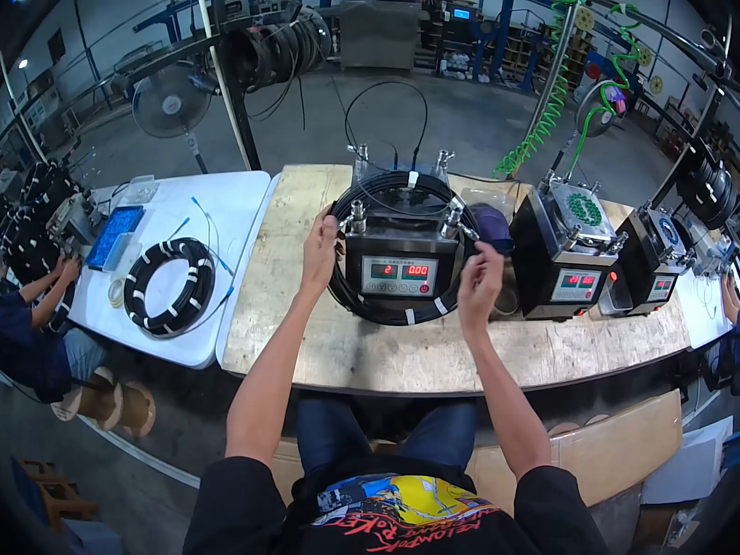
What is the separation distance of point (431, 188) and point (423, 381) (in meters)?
0.417

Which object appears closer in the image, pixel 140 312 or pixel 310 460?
pixel 310 460

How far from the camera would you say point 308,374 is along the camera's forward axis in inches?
24.14

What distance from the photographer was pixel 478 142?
7.767ft

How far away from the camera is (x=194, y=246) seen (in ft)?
2.440

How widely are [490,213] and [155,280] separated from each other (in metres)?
1.064

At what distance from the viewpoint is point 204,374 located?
4.380ft

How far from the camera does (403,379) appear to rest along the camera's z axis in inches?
24.24

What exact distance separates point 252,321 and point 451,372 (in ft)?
1.639

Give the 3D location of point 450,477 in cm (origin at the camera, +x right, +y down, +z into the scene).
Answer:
(16.5, 41.9, 46.7)

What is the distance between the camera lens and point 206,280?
0.707 meters

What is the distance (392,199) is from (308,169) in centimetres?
56.4

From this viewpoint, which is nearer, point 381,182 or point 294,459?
point 381,182

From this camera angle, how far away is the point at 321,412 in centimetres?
67.1

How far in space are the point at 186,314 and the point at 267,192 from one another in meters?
0.502

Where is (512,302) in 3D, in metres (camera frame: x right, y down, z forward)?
(0.386, 0.073, 0.700)

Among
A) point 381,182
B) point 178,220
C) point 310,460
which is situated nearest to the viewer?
point 381,182

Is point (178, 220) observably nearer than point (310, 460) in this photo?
No

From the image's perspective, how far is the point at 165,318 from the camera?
0.612 metres

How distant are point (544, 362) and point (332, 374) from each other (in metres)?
0.541

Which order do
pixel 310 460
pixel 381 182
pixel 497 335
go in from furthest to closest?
pixel 497 335 → pixel 310 460 → pixel 381 182

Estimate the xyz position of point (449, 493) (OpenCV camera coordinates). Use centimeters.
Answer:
(12.9, 36.0, 35.5)

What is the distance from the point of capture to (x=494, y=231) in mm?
723
